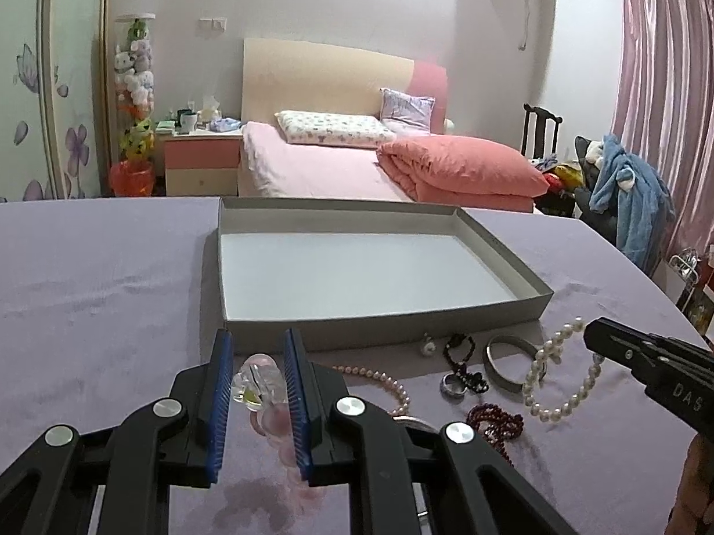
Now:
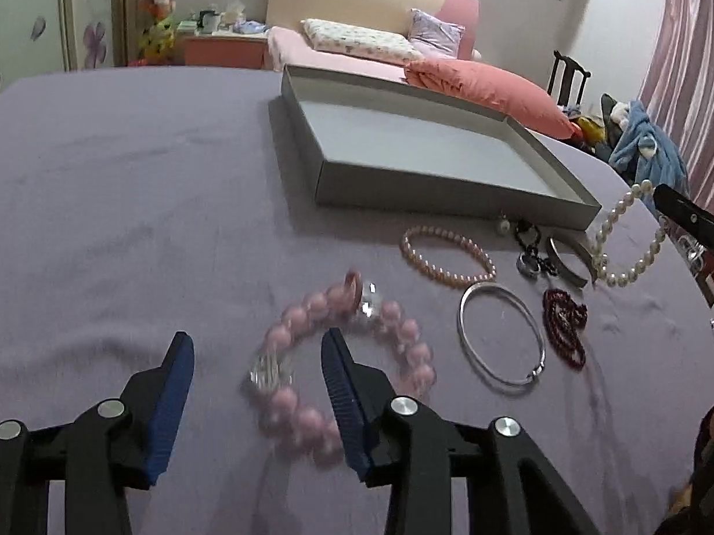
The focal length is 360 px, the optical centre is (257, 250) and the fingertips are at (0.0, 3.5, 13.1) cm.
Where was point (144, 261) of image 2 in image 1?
[75, 410]
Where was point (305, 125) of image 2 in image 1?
[221, 279]
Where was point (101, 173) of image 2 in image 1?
[49, 325]
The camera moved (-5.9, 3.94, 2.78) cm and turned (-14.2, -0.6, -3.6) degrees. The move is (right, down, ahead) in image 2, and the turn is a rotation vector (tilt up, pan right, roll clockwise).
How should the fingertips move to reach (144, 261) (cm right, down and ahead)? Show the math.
In image 1: (75, 410)
Lens distortion: too large to triangulate
Estimated depth ≈ 18.2 cm
Right of the camera ≈ -6.0 cm
Down from the camera ≈ 0.6 cm
From the fingertips = (right, down, depth) − fingertips = (-6.0, 0.6, 18.2) − (0.0, 3.5, 13.1) = (-6.0, -2.9, 5.1) cm
Between the fingers? no
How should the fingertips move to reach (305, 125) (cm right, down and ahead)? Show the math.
In image 1: (221, 279)
Lens distortion: small
With the camera's turn undone = (221, 279) rotated by (14.2, 0.6, 3.6) degrees = (225, 187)
Disparity in x = 225 − 305 = -80 px
Pixels from centre = 225 − 257 = -32 px
Depth = (focal length × move right − pixels from centre × move ahead) ÷ disparity = (360 × (-5.9) − (-32) × 2.78) ÷ (-80) = (-2124 − (-88.96)) ÷ (-80) = -2035.04 ÷ (-80) = 25.4 cm
Right of the camera ≈ 3.5 cm
Down from the camera ≈ -9.3 cm
From the fingertips = (right, down, depth) − fingertips = (3.5, -9.3, 25.4) − (0.0, 3.5, 13.1) = (3.5, -12.8, 12.3) cm
Between the fingers? no
